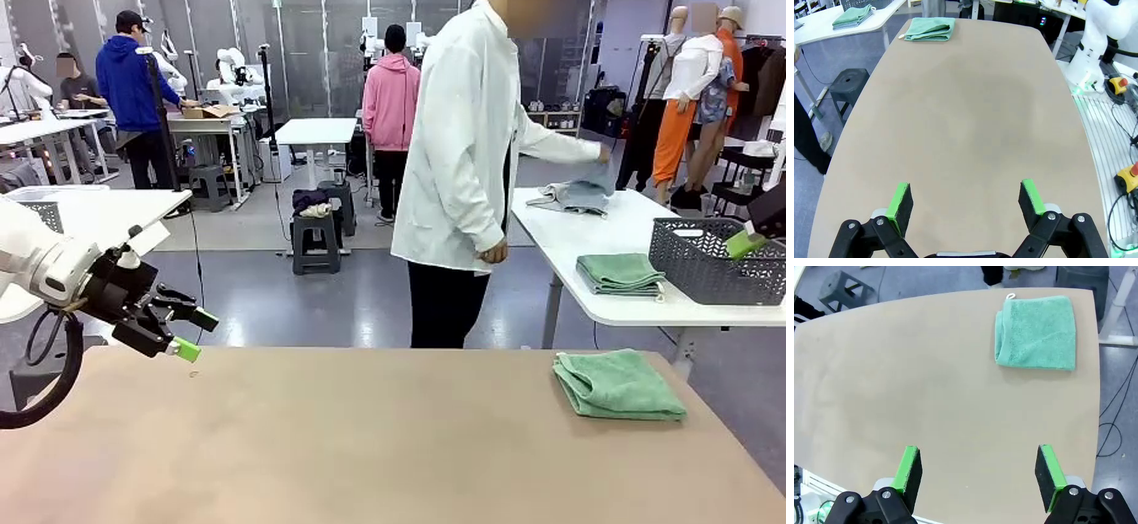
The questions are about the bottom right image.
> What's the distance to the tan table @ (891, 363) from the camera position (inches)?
About 25.2 inches
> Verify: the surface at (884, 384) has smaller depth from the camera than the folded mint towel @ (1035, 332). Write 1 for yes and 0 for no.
0
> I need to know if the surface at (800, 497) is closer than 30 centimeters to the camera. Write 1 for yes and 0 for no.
0
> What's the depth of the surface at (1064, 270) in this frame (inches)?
About 39.8 inches
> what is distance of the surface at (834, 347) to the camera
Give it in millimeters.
About 743 millimeters
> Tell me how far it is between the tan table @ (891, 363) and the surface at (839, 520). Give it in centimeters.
About 60.0 centimeters
